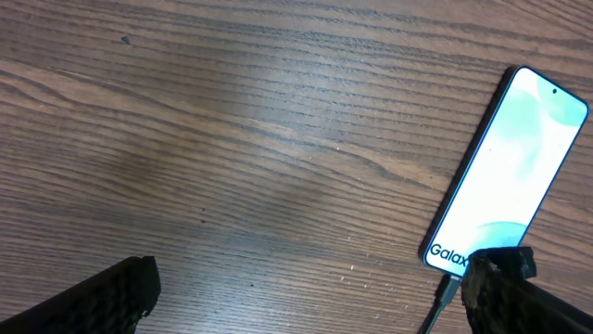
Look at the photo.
The distance separating the phone at [536, 115] from the fingertips is 22.3 centimetres.
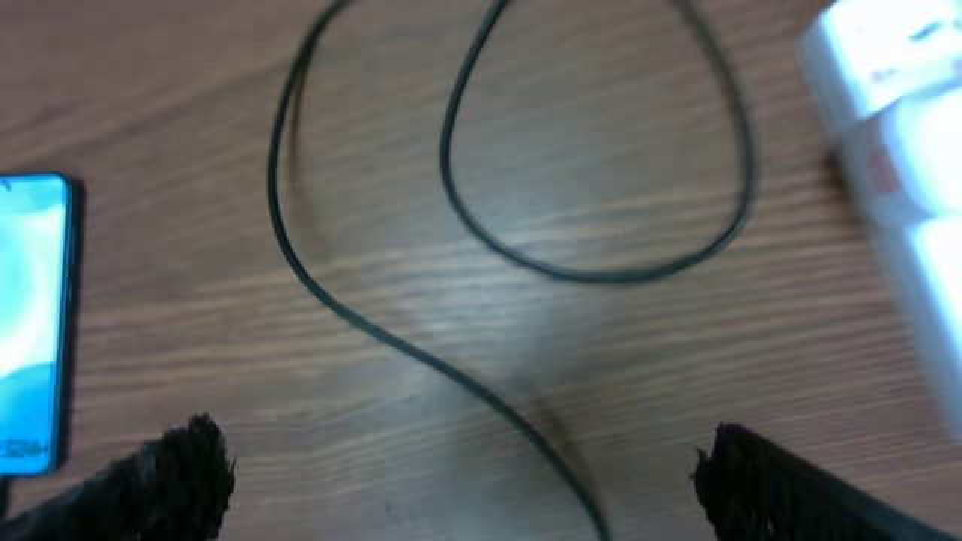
The distance separating the phone at [38, 196] from the fingertips is 29.7 centimetres.
